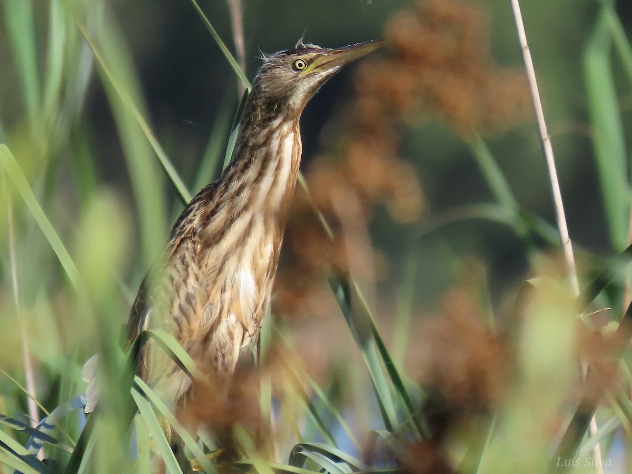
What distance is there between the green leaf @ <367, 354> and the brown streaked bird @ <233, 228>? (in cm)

29 centimeters

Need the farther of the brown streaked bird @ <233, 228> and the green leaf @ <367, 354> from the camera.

The brown streaked bird

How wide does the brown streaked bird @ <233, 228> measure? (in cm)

8 centimeters

